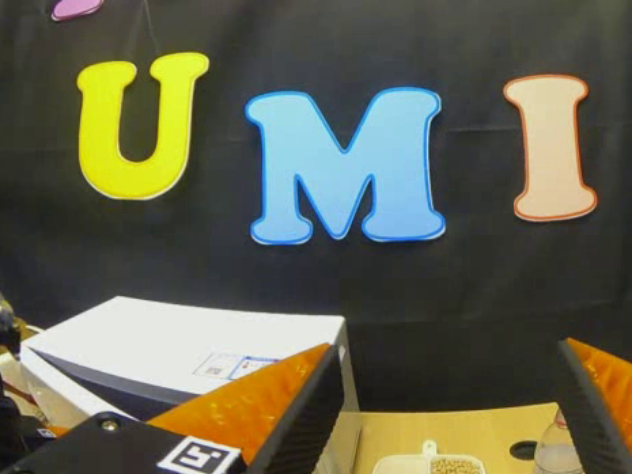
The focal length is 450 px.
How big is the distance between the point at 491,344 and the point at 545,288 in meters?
0.157

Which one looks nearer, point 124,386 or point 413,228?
point 124,386

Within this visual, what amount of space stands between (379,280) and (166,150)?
48.0 centimetres

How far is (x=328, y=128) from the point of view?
74.2 centimetres

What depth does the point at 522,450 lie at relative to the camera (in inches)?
21.21

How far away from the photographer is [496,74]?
26.34 inches

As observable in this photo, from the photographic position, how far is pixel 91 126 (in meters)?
0.798

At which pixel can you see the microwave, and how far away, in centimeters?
[177, 349], 51.6 centimeters

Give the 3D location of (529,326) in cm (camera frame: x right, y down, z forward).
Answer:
(38.0, 20.3, 72.2)

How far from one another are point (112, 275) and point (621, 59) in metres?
1.140

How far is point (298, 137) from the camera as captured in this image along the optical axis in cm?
75.4

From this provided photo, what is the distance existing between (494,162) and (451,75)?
0.194 m

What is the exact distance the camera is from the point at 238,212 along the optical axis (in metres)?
0.791

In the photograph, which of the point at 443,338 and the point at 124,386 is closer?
the point at 124,386

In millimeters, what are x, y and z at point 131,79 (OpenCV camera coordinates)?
(-398, -327, 774)

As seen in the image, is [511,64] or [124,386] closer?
[124,386]

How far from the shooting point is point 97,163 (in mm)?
807

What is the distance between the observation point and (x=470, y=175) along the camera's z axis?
70.9 cm
